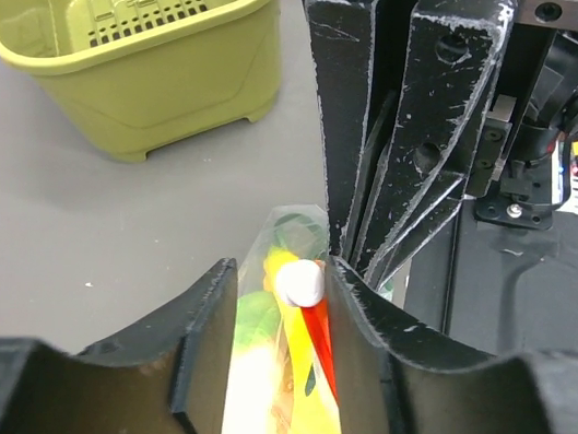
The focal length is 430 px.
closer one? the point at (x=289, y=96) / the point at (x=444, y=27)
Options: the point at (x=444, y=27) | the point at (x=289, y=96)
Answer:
the point at (x=444, y=27)
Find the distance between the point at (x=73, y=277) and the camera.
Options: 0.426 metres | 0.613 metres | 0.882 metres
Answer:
0.426 metres
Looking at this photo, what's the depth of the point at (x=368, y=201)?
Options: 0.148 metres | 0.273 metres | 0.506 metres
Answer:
0.148 metres
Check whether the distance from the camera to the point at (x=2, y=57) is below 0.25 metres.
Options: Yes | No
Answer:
No
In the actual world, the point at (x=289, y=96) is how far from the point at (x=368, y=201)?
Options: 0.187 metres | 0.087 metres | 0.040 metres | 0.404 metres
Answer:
0.404 metres
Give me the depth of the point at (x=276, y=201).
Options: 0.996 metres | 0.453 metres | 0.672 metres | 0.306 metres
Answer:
0.453 metres
